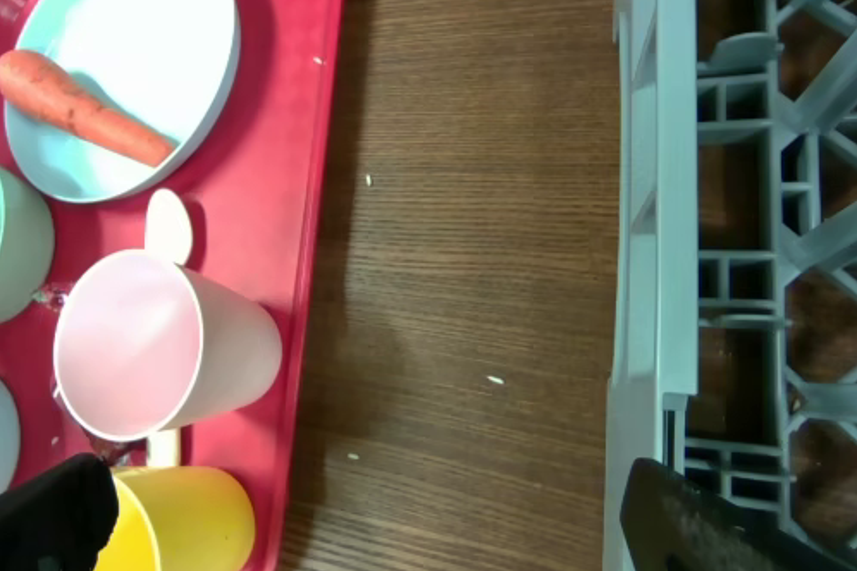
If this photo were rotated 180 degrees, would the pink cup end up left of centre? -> no
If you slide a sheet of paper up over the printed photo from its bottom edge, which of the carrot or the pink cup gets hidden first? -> the pink cup
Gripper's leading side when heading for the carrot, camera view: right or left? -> left
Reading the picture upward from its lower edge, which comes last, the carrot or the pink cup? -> the carrot
